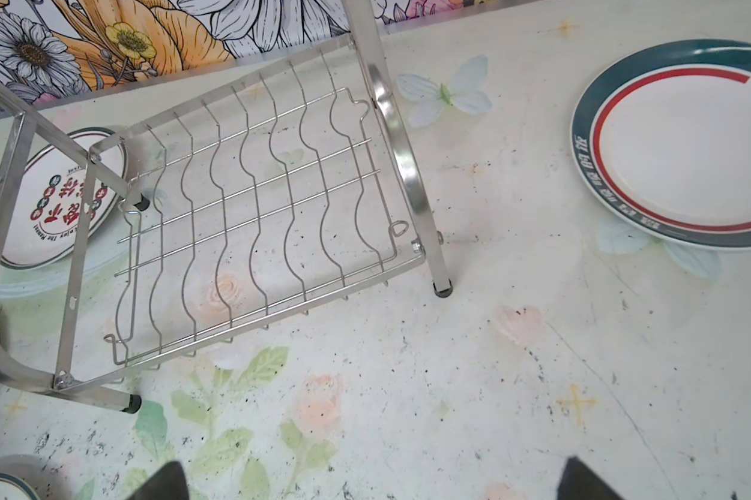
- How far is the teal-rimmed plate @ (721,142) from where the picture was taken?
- 341 mm
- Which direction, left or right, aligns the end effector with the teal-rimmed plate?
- right
